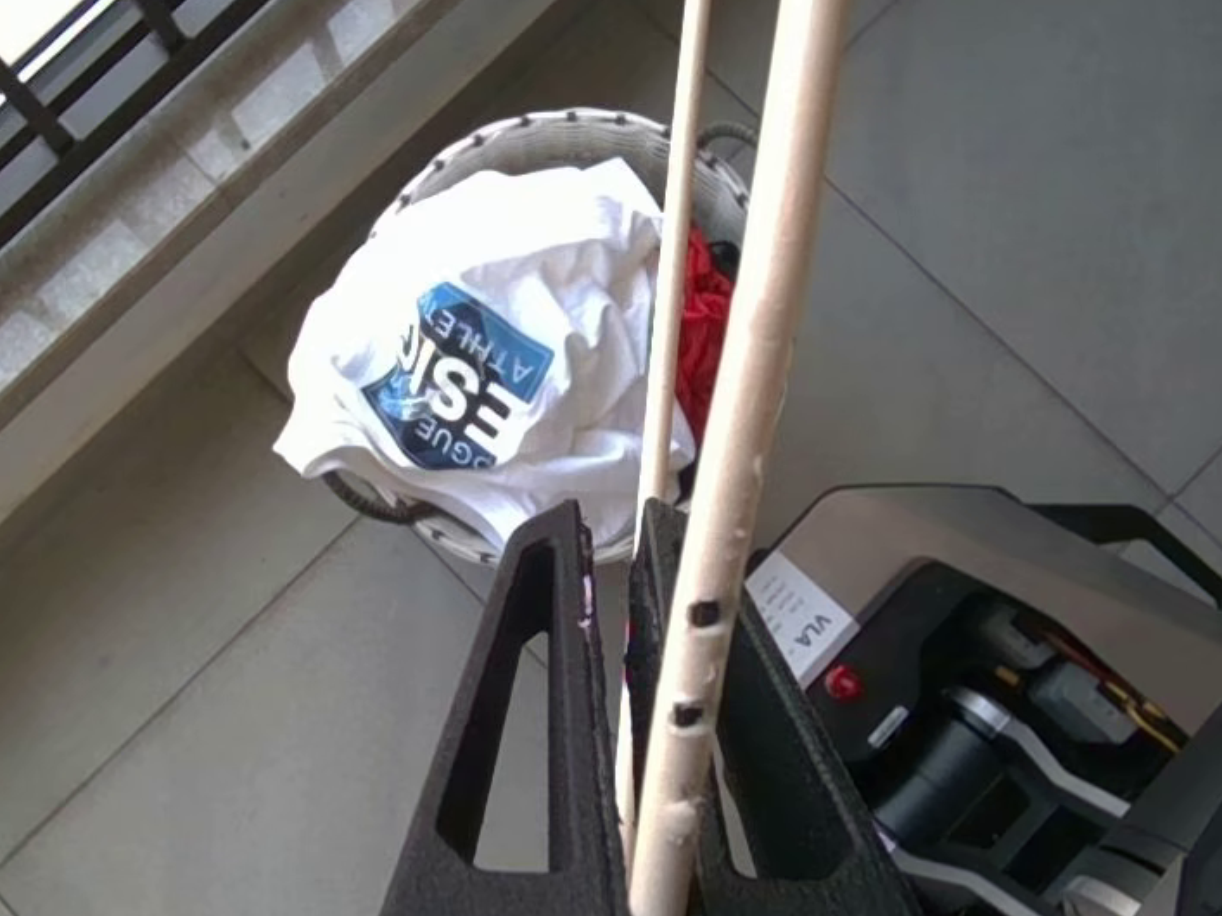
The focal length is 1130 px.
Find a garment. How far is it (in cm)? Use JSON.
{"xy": [465, 370], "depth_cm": 81.9}
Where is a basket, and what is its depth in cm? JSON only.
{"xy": [566, 137], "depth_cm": 91.9}
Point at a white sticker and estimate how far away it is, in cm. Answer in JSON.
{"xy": [811, 626], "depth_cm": 95.2}
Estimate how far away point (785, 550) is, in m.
0.954
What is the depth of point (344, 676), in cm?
121.7
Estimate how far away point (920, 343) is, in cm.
121.4
